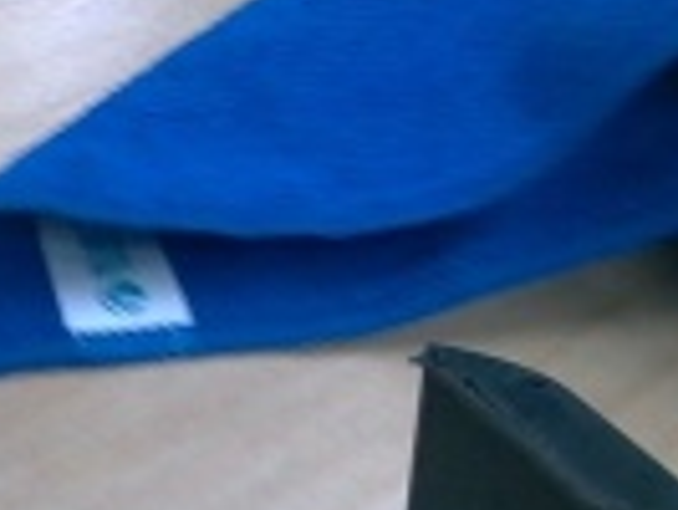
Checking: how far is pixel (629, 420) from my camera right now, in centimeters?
about 19.3 cm

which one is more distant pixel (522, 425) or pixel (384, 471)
pixel (384, 471)

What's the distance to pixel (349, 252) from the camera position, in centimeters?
about 19.6 cm

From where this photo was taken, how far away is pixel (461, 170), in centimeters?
about 19.2 cm

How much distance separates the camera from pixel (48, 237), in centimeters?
about 18.7 cm

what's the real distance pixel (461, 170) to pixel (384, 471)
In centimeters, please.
about 5.1 cm

